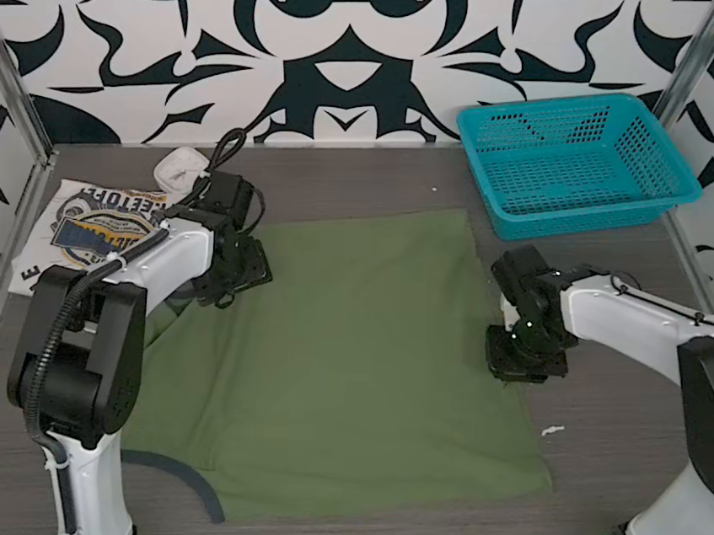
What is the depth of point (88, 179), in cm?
114.4
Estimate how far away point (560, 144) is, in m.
1.221
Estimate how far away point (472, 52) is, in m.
1.116
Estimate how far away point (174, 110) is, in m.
1.198
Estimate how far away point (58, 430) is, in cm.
54.5
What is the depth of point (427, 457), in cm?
84.9
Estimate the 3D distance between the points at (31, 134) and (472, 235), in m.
0.844
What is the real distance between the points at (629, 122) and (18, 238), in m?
1.144
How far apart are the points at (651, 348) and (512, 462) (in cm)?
34.4
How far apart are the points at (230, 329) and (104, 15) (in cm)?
56.5
